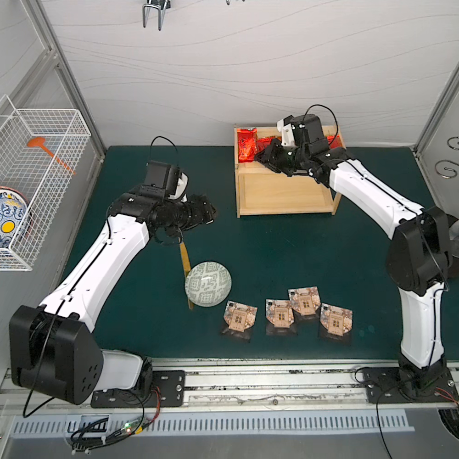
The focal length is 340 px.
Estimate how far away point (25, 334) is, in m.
0.405
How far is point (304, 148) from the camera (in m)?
0.725
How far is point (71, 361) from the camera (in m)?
0.401
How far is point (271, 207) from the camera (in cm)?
105.3
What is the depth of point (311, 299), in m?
0.880
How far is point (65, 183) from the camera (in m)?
0.716
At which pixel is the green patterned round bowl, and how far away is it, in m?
(208, 283), 0.902 m
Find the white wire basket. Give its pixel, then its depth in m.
(4, 198), 0.624 m
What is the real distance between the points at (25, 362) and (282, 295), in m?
0.598
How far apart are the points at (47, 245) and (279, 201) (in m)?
0.650
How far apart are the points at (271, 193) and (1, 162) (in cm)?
71.7
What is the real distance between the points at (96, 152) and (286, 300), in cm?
86.0
